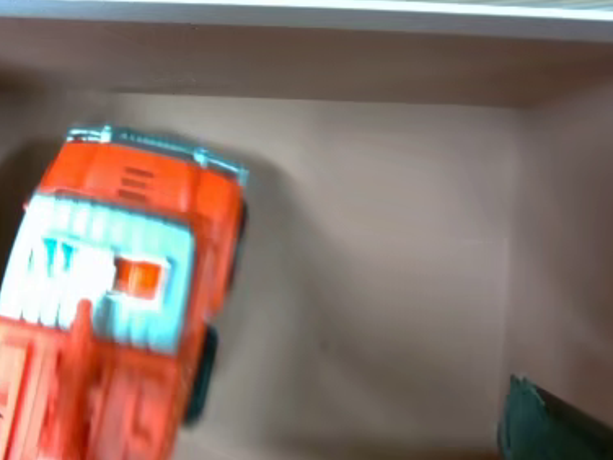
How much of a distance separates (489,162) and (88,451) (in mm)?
157

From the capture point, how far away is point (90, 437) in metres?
0.11

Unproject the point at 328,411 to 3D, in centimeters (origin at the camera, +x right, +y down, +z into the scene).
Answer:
(0.7, 6.5, 19.3)

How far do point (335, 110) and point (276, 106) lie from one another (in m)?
0.02

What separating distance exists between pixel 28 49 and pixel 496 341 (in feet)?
0.58

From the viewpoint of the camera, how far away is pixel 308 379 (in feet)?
0.63

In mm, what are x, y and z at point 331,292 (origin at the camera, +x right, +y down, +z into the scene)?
(8, 22, 190)

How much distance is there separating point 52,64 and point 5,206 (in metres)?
0.06

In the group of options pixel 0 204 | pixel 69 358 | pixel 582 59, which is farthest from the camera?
pixel 0 204

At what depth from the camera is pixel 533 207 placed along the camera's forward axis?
195mm

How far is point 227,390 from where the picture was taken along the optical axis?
188mm

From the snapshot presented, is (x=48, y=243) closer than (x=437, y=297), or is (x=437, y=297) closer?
(x=48, y=243)

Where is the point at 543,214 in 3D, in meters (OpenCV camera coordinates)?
(0.080, -0.005, 0.190)

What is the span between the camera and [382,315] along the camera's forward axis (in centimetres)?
19.3

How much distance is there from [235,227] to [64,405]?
0.06 m

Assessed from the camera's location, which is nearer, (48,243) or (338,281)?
(48,243)

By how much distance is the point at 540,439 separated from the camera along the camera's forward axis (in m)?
0.09

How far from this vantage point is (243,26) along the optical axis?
0.10 m

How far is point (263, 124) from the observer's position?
0.597ft

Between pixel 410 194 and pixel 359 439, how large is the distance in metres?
0.09

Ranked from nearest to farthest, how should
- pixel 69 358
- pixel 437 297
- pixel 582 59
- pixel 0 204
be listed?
pixel 69 358 → pixel 582 59 → pixel 0 204 → pixel 437 297

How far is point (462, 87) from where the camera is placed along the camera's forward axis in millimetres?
163

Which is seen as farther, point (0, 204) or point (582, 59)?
point (0, 204)
